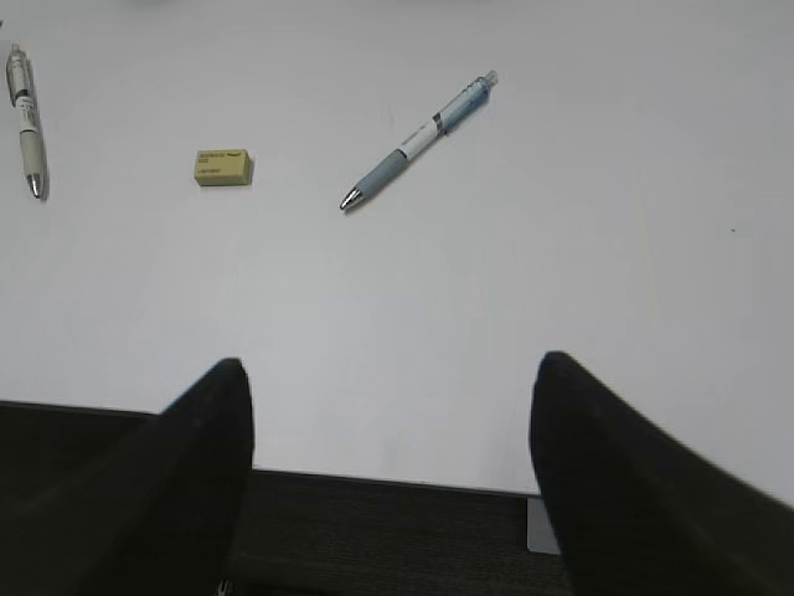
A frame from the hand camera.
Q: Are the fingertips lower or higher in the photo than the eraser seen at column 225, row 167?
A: lower
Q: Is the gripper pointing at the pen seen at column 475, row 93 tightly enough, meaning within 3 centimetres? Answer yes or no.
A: no
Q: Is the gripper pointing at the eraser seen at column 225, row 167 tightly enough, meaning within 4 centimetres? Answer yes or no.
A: no
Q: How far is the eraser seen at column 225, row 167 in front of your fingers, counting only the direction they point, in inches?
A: 11.1
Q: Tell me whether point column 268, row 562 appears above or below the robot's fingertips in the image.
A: below
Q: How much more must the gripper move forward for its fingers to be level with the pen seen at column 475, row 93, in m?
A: 0.317
